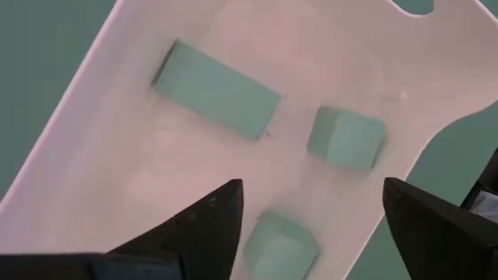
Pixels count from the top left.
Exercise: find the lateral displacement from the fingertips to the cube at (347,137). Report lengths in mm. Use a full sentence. With respect to the gripper tips, the lateral displacement of the cube at (347,137) is 25 mm right.
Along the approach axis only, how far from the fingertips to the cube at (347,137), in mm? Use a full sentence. For the fingertips to be even with the cube at (347,137), the arm must advance 65 mm.
